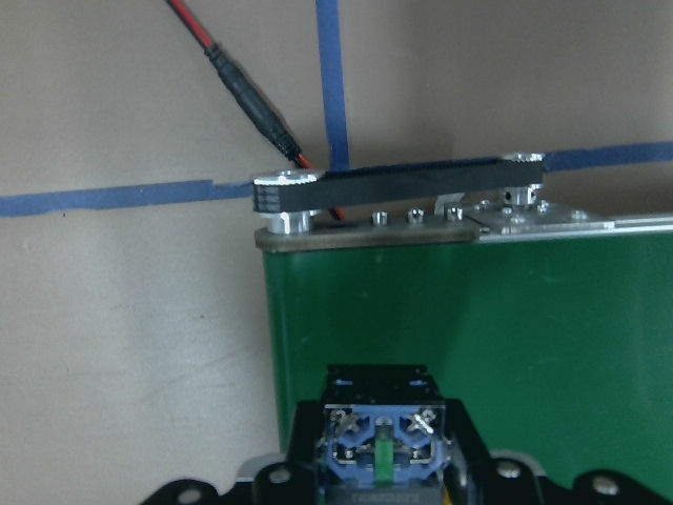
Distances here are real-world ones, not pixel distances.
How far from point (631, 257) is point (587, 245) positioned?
19mm

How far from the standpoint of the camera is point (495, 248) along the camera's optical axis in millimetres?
181

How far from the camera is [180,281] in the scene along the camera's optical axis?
249mm

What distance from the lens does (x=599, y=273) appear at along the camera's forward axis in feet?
0.61

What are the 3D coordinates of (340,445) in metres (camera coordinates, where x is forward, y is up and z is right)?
(0.139, -0.054, 0.000)

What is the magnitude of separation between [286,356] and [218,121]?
11.7 centimetres

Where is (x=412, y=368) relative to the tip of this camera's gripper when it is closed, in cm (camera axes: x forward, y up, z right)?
(0.0, 2.0, 1.2)

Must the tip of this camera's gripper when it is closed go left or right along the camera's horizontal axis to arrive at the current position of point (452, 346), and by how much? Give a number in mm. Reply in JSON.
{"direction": "right", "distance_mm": 32}

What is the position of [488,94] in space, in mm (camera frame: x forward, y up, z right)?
(237, 78, 72)

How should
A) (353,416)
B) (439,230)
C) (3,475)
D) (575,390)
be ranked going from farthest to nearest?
(3,475) → (575,390) → (439,230) → (353,416)

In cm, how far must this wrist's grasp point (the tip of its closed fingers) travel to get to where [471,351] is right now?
5.4

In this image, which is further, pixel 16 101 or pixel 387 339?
pixel 16 101

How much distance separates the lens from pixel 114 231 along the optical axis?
240mm

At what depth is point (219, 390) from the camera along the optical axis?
0.873 ft

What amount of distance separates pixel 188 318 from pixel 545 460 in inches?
7.12

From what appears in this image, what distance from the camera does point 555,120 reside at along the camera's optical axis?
243 millimetres

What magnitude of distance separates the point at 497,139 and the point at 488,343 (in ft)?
0.35

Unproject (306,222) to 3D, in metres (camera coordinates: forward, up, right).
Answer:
(0.175, 0.011, -0.012)

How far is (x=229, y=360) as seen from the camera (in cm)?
26.2

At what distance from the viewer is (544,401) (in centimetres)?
20.0

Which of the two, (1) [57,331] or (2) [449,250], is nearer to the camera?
(2) [449,250]

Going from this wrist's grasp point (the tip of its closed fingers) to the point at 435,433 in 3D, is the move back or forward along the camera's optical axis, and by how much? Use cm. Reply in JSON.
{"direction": "back", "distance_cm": 2.3}

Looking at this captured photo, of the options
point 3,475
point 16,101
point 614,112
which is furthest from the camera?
point 3,475

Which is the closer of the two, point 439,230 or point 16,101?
point 439,230

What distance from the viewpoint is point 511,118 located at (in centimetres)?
24.1

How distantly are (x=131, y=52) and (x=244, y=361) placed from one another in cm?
16.1

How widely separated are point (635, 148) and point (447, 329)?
0.15m
